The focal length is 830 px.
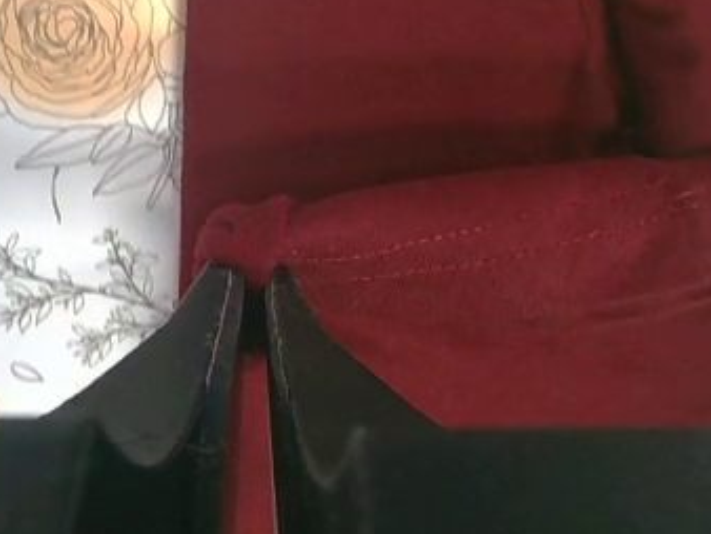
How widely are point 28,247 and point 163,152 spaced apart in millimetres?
36

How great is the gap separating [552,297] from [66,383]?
4.43 inches

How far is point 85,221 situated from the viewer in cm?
17.5

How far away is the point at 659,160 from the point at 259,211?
0.302 feet

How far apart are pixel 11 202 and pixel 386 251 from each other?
0.260ft

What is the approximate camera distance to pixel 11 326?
0.592 ft

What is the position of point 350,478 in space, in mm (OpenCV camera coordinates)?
(0, 10, 42)

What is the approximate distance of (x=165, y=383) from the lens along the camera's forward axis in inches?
3.55

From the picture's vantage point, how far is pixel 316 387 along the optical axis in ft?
0.298

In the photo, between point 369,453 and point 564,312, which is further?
point 564,312

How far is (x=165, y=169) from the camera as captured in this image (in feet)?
0.580

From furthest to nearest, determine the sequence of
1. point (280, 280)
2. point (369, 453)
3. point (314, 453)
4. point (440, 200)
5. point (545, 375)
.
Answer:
1. point (545, 375)
2. point (440, 200)
3. point (280, 280)
4. point (314, 453)
5. point (369, 453)

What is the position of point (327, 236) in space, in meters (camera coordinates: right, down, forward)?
(-0.006, -0.006, 0.164)

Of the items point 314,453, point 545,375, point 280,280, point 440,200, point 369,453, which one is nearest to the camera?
point 369,453

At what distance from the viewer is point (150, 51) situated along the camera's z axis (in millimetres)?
164

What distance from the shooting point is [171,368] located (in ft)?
0.311

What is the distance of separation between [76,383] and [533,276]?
4.22 inches

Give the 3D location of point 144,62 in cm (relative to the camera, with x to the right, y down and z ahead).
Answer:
(-4.4, -4.2, 16.4)

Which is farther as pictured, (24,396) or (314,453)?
(24,396)

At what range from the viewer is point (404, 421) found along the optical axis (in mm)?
82

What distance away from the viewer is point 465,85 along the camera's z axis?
18.7 centimetres

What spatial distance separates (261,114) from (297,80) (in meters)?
0.011

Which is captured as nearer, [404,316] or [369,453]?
[369,453]
